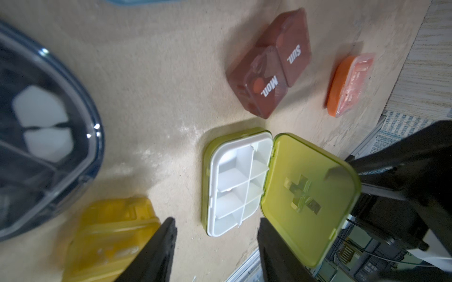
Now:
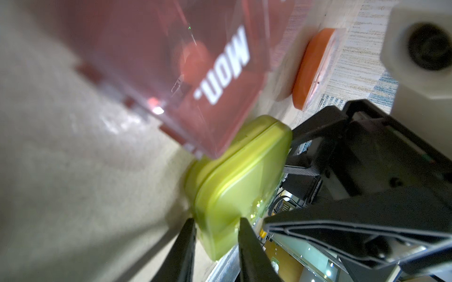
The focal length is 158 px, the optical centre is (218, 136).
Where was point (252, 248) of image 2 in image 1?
on the gripper
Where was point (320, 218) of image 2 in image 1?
moved
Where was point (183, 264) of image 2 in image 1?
on the gripper
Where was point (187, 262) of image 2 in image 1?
on the gripper
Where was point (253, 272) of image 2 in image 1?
on the gripper
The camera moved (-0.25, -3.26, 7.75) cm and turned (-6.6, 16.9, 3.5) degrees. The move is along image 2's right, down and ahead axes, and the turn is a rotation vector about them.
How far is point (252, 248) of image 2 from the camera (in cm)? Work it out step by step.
Same point in image 1: it moves with the camera, so can't triangulate
Depth by eye ≈ 7.2 cm
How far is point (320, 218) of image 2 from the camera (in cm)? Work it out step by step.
Same point in image 1: it moved, so can't triangulate
Depth by eye ≈ 9.5 cm
